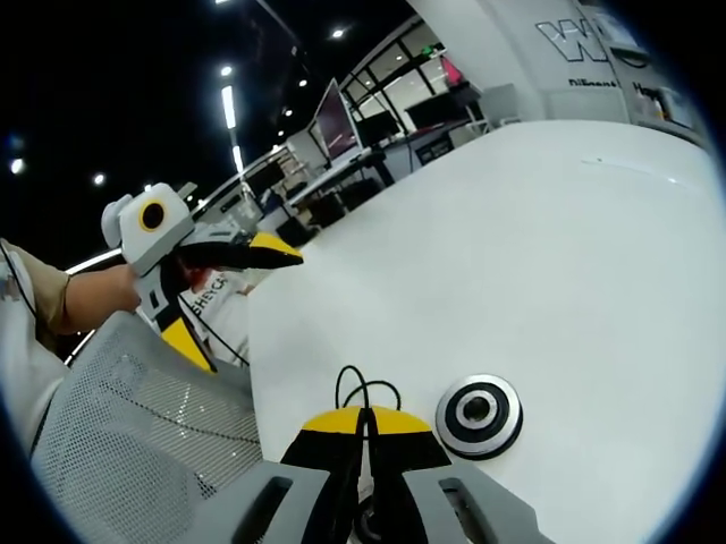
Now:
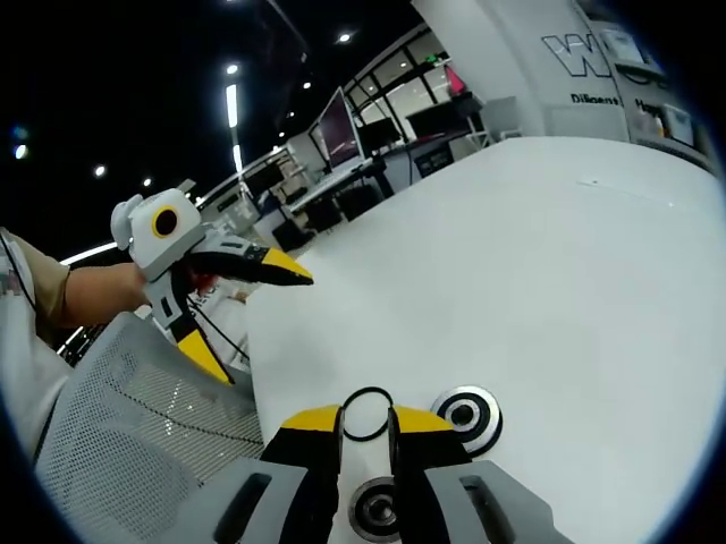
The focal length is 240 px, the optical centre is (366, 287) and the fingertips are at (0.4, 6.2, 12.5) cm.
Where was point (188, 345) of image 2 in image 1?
[172, 334]
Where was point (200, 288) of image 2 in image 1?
[194, 284]
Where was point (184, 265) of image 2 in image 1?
[174, 259]
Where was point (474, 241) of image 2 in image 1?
[479, 222]
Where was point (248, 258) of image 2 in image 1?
[236, 244]
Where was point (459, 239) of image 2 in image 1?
[463, 221]
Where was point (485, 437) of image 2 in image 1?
[505, 433]
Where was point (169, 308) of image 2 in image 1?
[156, 300]
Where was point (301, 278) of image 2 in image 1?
[290, 257]
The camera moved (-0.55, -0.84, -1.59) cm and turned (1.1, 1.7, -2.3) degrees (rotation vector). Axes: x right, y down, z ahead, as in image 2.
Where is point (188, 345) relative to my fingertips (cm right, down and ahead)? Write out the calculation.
In image 1: (172, 334)
Lens distortion: too large to triangulate
Depth by eye: about 13.4 cm
Right of the camera: about -12.7 cm
Down from the camera: about 4.1 cm
From the fingertips = (right, down, depth) - fingertips = (-12.7, 4.1, 13.4) - (0.4, 6.2, 12.5) = (-13.1, -2.1, 0.9) cm
Between the fingers? no
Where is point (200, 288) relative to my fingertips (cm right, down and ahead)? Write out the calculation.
In image 1: (194, 284)
Lens distortion: too large to triangulate
Depth by eye: about 22.4 cm
Right of the camera: about -18.7 cm
Down from the camera: about 0.1 cm
From the fingertips = (right, down, depth) - fingertips = (-18.7, 0.1, 22.4) - (0.4, 6.2, 12.5) = (-19.1, -6.1, 9.9) cm
Between the fingers? no
